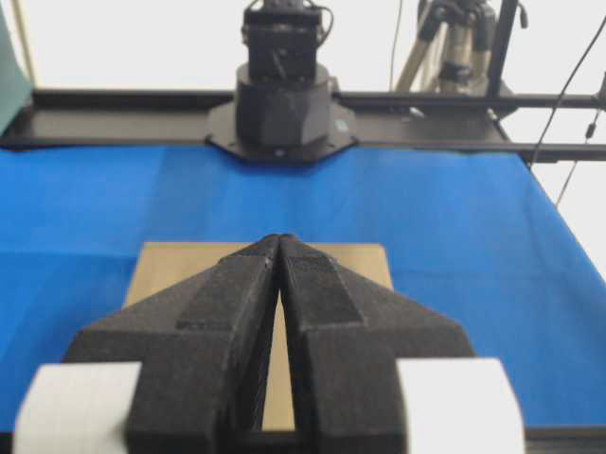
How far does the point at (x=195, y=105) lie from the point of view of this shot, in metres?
About 0.833 metres.

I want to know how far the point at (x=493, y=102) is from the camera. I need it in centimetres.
The point at (x=493, y=102) sits about 85.5 centimetres away.

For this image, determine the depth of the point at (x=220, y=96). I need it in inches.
Roughly 32.8 inches from the viewpoint.

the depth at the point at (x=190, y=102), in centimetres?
It's 83.3 centimetres away.

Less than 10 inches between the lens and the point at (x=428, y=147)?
no

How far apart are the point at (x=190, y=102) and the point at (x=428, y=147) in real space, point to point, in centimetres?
I get 33.0 centimetres.

